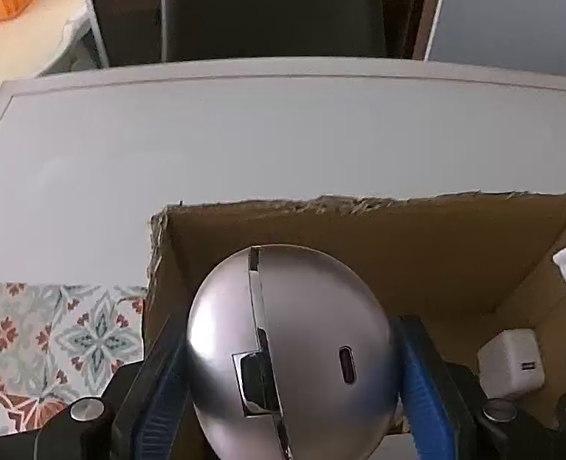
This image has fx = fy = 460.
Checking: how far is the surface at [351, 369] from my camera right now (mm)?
About 93 millimetres
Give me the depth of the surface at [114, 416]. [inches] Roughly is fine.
About 3 inches
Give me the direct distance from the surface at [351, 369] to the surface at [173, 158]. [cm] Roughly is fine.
About 37 centimetres
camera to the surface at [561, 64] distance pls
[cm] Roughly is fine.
About 97 centimetres
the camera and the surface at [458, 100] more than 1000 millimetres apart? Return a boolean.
False
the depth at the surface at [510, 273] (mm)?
About 273 millimetres
